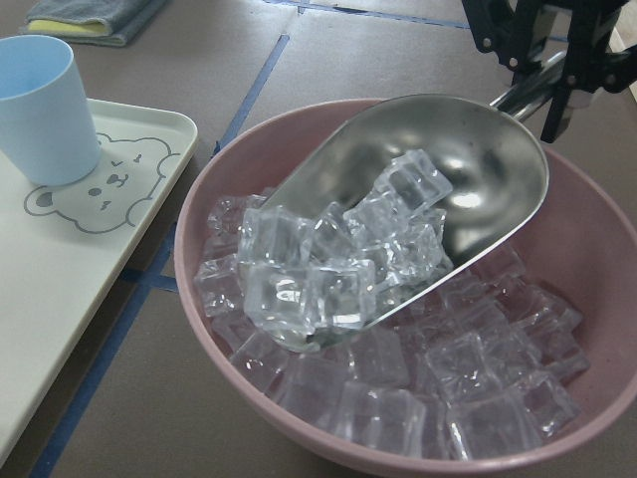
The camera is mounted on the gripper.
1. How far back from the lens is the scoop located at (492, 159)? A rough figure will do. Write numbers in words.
twenty-one centimetres
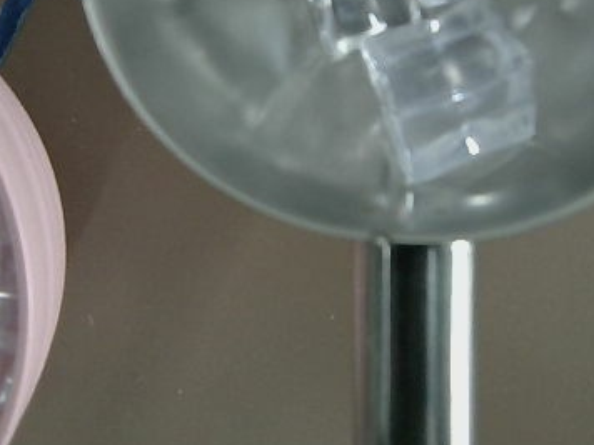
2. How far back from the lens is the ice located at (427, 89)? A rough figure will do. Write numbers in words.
fifteen centimetres
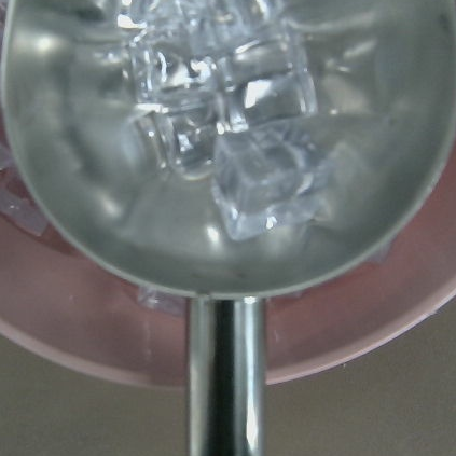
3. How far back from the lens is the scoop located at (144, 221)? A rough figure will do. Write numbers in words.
eleven centimetres
